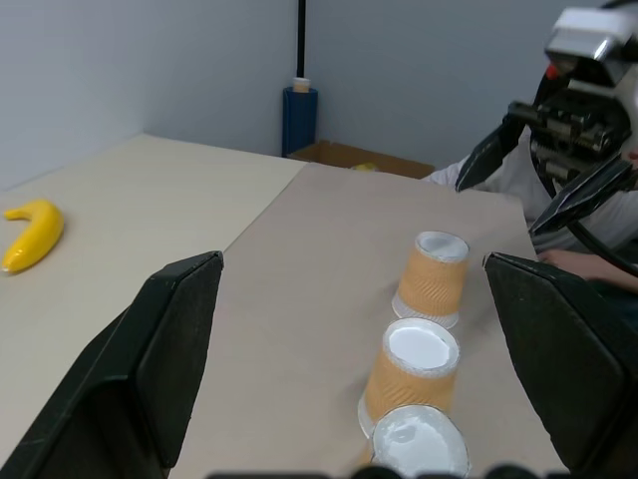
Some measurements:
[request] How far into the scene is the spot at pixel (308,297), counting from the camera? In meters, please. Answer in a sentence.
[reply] The distance from the camera to the spot at pixel (308,297) is 0.424 m.
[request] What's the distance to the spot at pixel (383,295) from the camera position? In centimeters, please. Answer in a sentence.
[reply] The spot at pixel (383,295) has a depth from the camera of 43.4 cm.
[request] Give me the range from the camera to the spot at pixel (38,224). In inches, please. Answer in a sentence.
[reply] The spot at pixel (38,224) is at a depth of 18.5 in.
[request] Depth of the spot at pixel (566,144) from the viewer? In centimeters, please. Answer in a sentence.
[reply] The distance from the camera to the spot at pixel (566,144) is 25.3 cm.
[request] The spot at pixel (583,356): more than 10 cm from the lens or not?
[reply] No.
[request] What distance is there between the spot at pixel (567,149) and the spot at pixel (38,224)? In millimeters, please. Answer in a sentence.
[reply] The distance separating the spot at pixel (567,149) and the spot at pixel (38,224) is roughly 545 mm.
